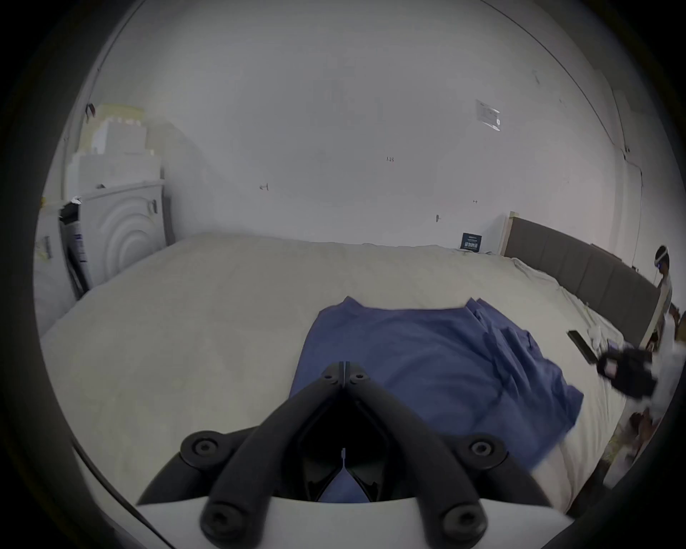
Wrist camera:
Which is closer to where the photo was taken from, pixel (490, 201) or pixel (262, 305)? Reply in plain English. Pixel (262, 305) is closest.
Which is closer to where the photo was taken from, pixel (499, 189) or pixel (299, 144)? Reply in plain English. Pixel (299, 144) is closest.
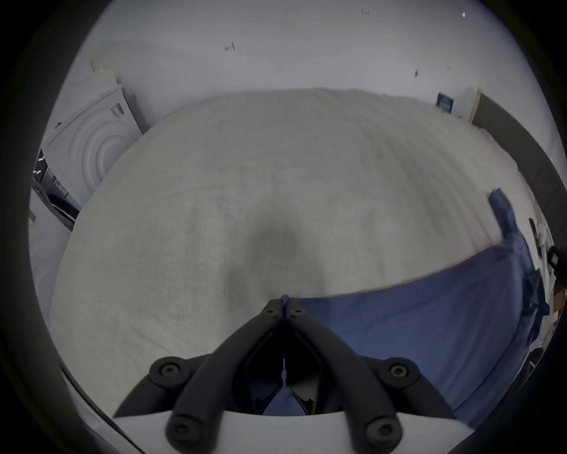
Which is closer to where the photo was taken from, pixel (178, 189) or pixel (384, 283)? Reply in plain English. Pixel (384, 283) is closest.
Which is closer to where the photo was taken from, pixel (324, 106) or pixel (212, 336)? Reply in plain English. Pixel (212, 336) is closest.
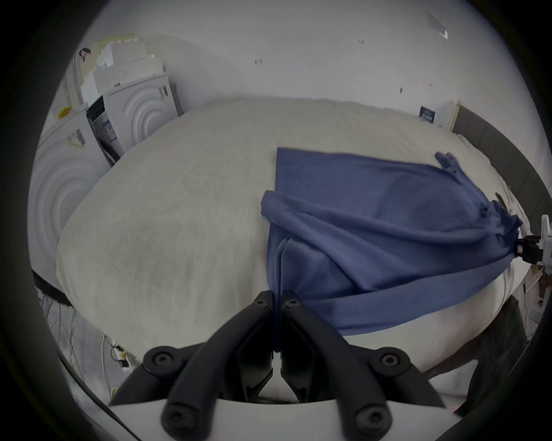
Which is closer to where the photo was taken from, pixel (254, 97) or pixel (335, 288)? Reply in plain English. Pixel (335, 288) is closest.
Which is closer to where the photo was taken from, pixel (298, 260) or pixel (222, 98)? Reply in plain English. Pixel (298, 260) is closest.
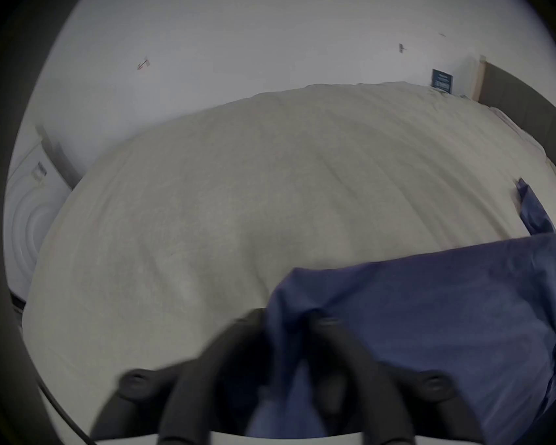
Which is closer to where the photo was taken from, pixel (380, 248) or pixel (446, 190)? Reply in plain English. Pixel (380, 248) is closest.
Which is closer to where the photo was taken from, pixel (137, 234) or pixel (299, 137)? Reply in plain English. Pixel (137, 234) is closest.
